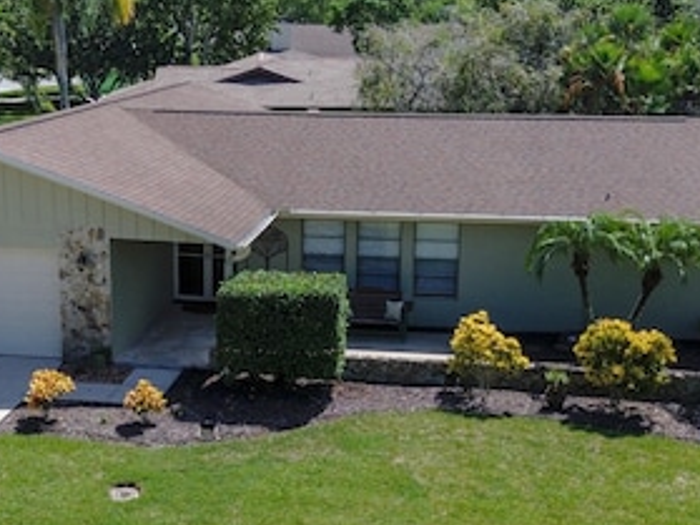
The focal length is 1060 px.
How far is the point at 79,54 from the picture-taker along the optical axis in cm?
5721

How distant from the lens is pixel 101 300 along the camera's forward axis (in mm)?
16019

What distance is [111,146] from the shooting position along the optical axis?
18298 mm

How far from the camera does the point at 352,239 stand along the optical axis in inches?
730

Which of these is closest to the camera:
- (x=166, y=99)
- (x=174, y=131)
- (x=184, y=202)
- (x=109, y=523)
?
(x=109, y=523)

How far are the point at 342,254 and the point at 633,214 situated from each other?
16.0 ft

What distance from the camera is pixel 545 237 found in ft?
54.5

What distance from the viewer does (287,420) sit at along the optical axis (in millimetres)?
14322

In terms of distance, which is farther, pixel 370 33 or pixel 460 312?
pixel 370 33

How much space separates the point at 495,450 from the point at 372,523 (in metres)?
2.63

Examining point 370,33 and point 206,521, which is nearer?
point 206,521

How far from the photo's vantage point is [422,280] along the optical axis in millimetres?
18566

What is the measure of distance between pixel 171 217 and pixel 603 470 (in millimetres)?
6862

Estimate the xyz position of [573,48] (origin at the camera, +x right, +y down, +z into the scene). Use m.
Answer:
(5.85, -5.61, 28.48)

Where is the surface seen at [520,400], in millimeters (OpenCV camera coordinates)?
(2425, 1974, 15322)

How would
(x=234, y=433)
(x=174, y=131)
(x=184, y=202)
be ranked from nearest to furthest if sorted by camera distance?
(x=234, y=433) < (x=184, y=202) < (x=174, y=131)

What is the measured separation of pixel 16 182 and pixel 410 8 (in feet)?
220

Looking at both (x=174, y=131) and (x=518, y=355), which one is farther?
(x=174, y=131)

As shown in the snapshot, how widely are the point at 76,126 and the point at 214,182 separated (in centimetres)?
272

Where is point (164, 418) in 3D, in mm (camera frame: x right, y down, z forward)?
(-2516, 2107, 14217)

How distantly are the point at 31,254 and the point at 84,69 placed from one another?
144 ft

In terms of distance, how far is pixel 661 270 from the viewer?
17.3 meters

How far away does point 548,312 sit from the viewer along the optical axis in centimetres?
1854
